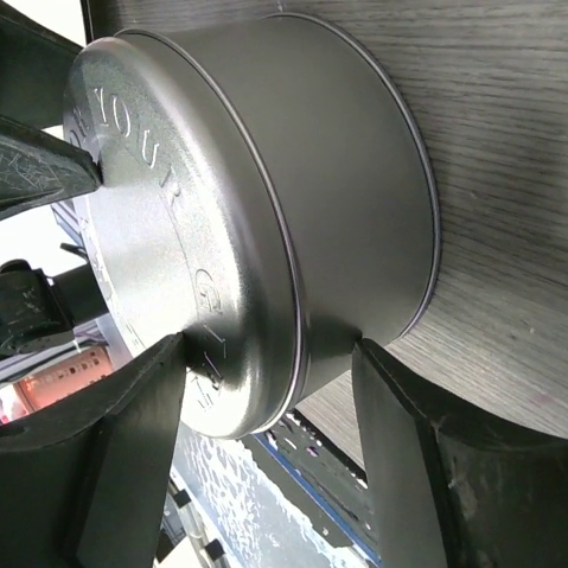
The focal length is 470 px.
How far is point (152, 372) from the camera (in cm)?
11.4
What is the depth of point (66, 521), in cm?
6.9
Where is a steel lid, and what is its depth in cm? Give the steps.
Position in the image: (183, 230)
Endpoints: (110, 38), (257, 429)
Span in pixels = √((257 - 110)² + (429 - 38)²) = 418 px
True span ≈ 11.7 cm
Depth = focal length · true span / span in pixels = 470 · 11.7 / 418 = 13.2 cm
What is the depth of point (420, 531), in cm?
8.5
